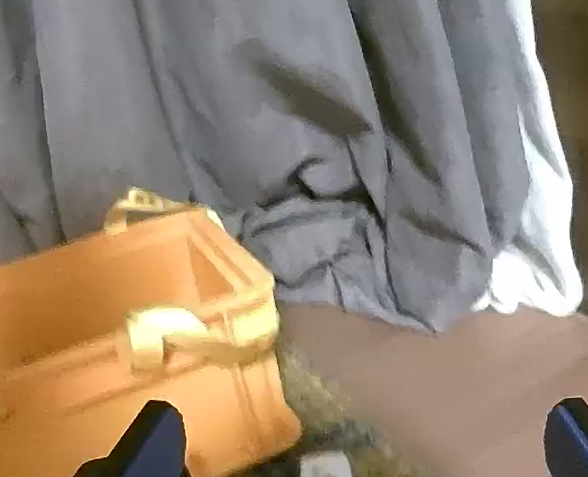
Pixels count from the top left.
1. From this vantage point, how far off is point (457,346)?
I'd say 18.6 inches.
2. Which one is farther, camera-wise: point (305,356) or point (121,337)?
Point (305,356), it's more distant.
3. What is the depth value of point (403,373)?
17.7 inches, roughly.
4. What's the spatial distance between point (364,124) and point (403,373)?
Just about 9.1 inches.
5. Is point (33,330) more distant from the camera than 30 inches?
No
6. At what distance from the camera does point (364,124) appear?
Somewhere near 18.8 inches.
7. How far away does point (463,171) sit from the point where this was shot?
That's 16.7 inches.
